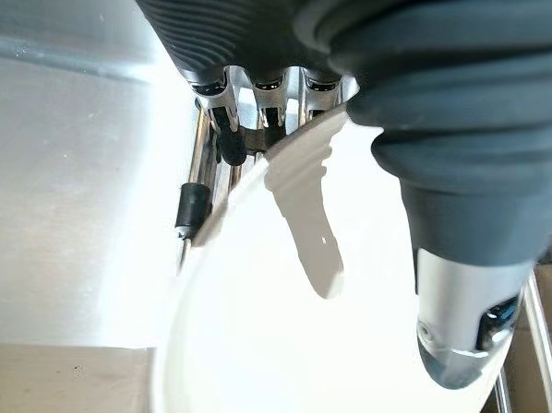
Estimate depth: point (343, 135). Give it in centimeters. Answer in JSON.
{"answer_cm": 12.0}
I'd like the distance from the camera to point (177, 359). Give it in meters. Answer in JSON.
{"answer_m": 0.122}
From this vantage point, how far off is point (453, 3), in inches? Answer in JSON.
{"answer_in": 1.6}
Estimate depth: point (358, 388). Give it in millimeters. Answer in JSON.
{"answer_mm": 159}
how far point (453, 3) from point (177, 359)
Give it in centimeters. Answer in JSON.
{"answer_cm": 14.1}
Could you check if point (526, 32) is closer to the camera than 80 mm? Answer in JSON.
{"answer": true}
